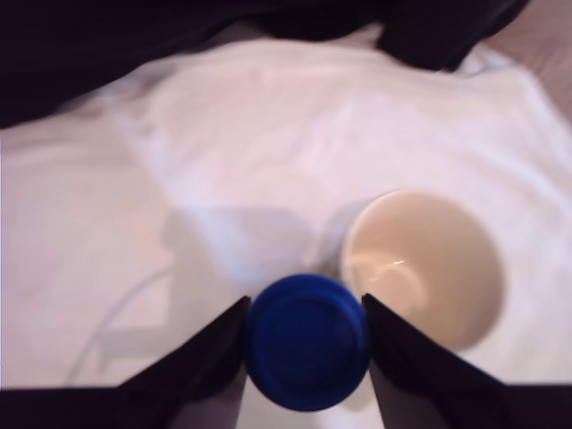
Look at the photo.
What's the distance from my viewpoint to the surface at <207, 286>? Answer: 29.2 cm
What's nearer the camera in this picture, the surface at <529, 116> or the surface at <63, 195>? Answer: the surface at <63, 195>
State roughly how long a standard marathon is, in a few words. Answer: About 42 kilometres
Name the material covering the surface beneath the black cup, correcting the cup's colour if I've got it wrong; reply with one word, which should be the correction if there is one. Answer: White
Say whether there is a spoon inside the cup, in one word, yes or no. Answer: No
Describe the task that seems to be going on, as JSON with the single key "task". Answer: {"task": "moving a round blue object held in the gripper to or from a spot beside a white cup"}
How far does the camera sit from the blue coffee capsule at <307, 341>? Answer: 10.4 cm
